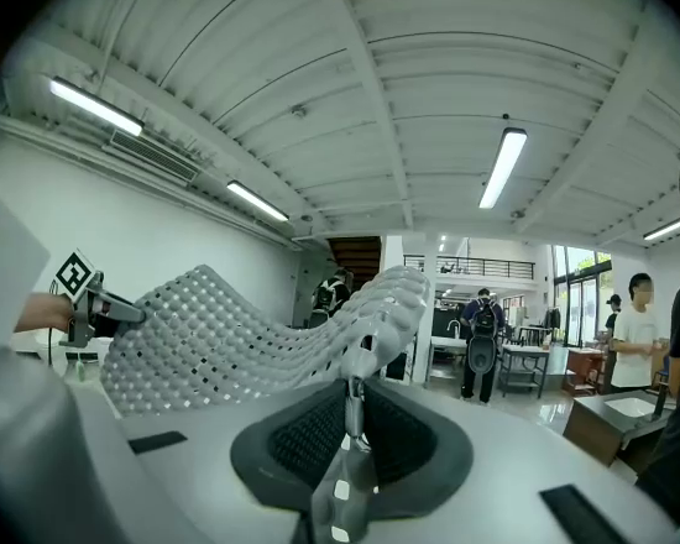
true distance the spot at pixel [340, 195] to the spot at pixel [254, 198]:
1.27 meters
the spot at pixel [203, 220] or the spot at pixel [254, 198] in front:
the spot at pixel [254, 198]
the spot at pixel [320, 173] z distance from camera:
2.35 meters
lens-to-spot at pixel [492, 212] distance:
2.28 meters
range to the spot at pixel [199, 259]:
2.95 meters
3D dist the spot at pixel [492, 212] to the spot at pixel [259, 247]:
4.56 meters
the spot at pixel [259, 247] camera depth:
4.13 meters
